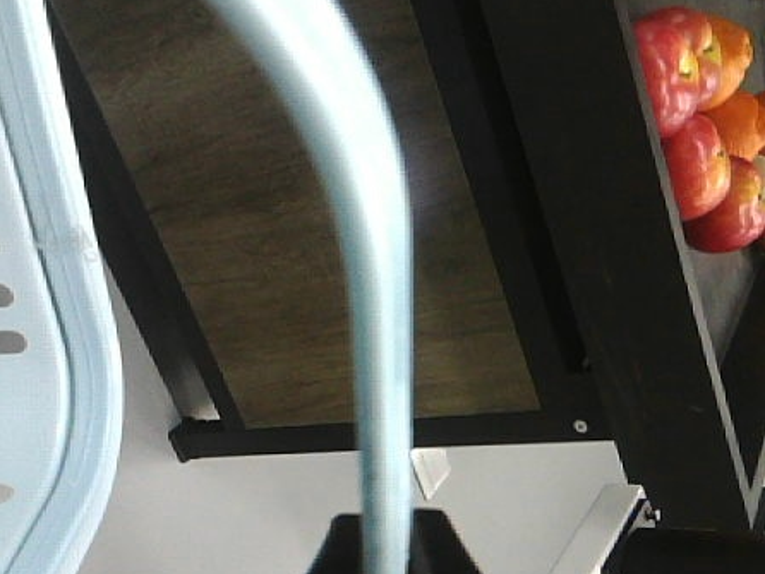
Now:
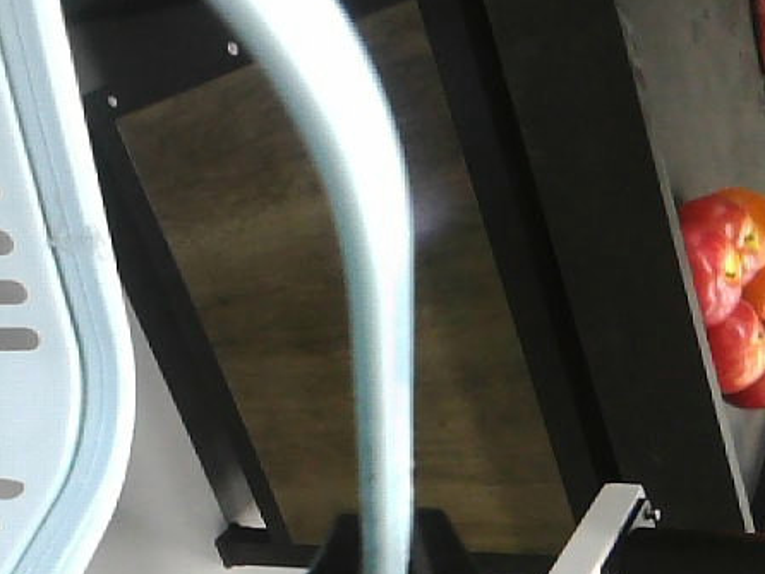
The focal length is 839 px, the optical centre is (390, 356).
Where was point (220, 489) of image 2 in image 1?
[172, 382]
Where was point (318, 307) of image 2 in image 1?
[254, 156]
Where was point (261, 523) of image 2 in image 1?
[214, 413]
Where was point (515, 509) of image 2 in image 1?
[469, 365]
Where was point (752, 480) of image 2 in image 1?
[722, 343]
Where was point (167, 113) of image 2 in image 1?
out of view
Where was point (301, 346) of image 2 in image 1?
[240, 204]
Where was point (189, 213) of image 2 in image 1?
[114, 61]
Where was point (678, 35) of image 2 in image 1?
out of view
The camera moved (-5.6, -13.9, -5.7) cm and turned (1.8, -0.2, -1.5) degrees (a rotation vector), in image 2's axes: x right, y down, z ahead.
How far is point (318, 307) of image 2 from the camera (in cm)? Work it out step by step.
Match in image 1: (254, 156)
Lens distortion: small
With the camera's turn undone = (254, 156) rotated by (-1.8, 0.2, 1.5) degrees = (263, 180)
Parallax in y = 180 - 307 = -127 px
Pixels from centre = 180 - 356 = -176 px
Depth = (focal length * move down - pixels from centre * move ahead) / parallax = (839 * (-13.9) - (-176) * (-5.7)) / (-127) = (-11662.1 - 1003.2) / (-127) = -12665.3 / (-127) = 99.7 cm
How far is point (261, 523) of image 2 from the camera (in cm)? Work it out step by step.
Match in image 1: (214, 413)
Lens distortion: small
With the camera's turn undone = (214, 413) rotated by (-1.8, 0.2, 1.5) degrees = (215, 435)
Parallax in y = 435 - 523 = -88 px
Pixels from centre = 435 - 356 = 79 px
Depth = (focal length * move down - pixels from centre * move ahead) / parallax = (839 * (-13.9) - 79 * (-5.7)) / (-88) = (-11662.1 - (-450.3)) / (-88) = -11211.8 / (-88) = 127.4 cm
